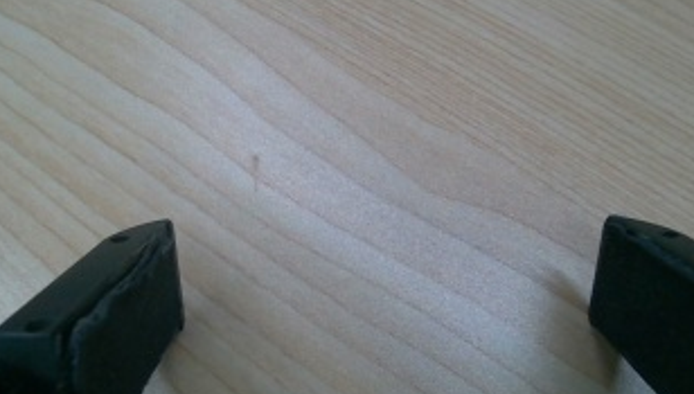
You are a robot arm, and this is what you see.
<question>Find the depth of the spot at <312, 332>. Measure in centimetres.</question>
<answer>9.8</answer>
<question>How much distance separates the camera from the spot at <690, 374>? Measure in centimetres.</question>
<answer>6.8</answer>
<question>Camera-wise, the spot at <120, 284> or the spot at <21, 273>, which is closer?</question>
<answer>spot at <120, 284></answer>
<question>How far away does the spot at <79, 197> sit from the point where this was shot? Measure in centimetres.</question>
<answer>11.3</answer>
<question>Give me the depth of the spot at <199, 73>. Measure in centimetres.</question>
<answer>13.2</answer>
<question>So how far away from us is the spot at <341, 266> in this picture? Measure in centimetres.</question>
<answer>10.5</answer>
<question>Let me check the distance from the spot at <312, 332> to the spot at <341, 266>. Measure in centimetres.</question>
<answer>1.5</answer>
<question>Can you measure the spot at <690, 374> to the spot at <21, 273>? Measure in centimetres.</question>
<answer>12.4</answer>
